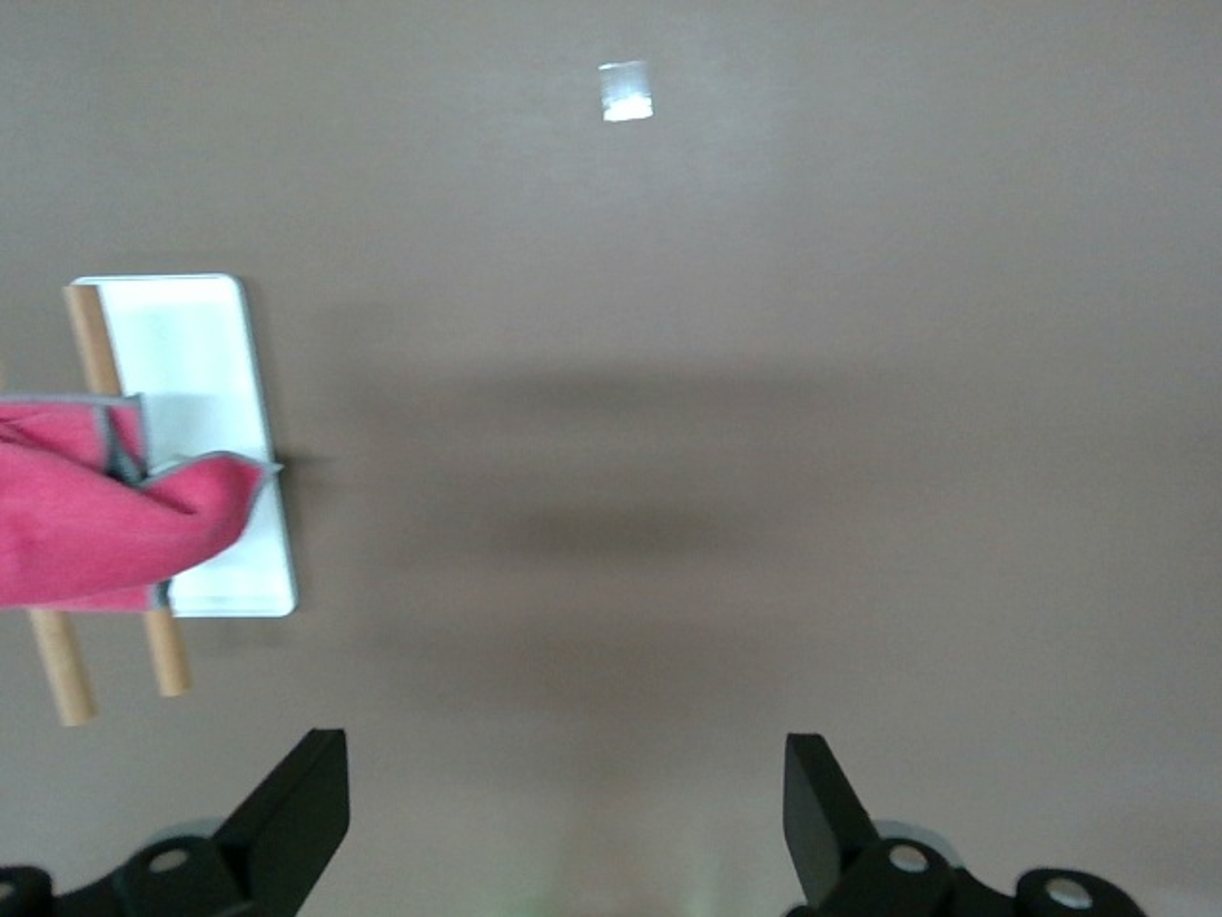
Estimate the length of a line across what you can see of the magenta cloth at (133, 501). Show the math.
True size ≈ 11.6 cm
Opposite edges: (133, 398), (133, 610)
Apparent size = 610 − 398 = 212 px
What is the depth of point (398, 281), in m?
0.471
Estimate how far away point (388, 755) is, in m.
0.581
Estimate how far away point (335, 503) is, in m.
0.517
